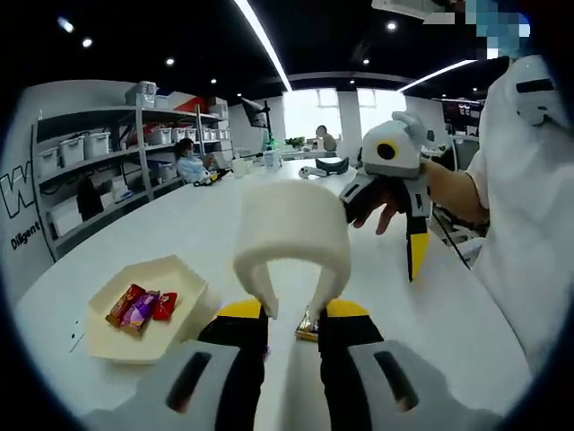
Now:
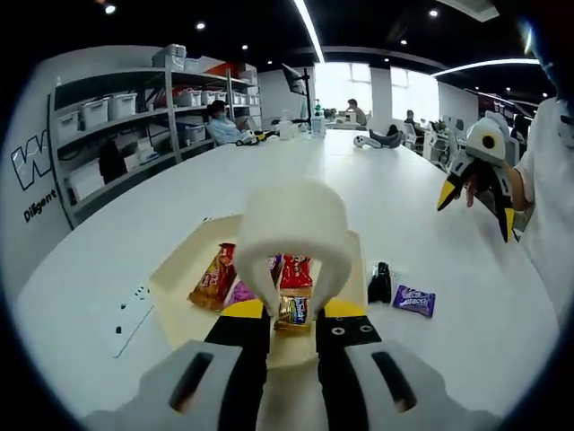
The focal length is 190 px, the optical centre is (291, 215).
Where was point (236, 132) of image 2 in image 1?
[202, 170]
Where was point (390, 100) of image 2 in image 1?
[359, 121]
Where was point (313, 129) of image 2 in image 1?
[266, 164]
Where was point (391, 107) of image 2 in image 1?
[360, 129]
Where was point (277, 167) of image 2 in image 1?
[211, 211]
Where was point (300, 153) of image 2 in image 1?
[242, 192]
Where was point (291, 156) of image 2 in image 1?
[230, 197]
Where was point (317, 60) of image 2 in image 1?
[285, 89]
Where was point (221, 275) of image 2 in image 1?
[123, 306]
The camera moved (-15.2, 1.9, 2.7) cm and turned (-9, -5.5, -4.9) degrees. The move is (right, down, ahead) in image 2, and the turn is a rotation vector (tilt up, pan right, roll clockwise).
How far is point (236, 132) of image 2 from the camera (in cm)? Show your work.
In image 1: (202, 170)
Lens distortion: too large to triangulate
Depth by eye ≈ 189.8 cm
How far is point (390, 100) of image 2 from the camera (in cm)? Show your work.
In image 1: (359, 121)
Lens distortion: too large to triangulate
Depth by eye ≈ 425.1 cm
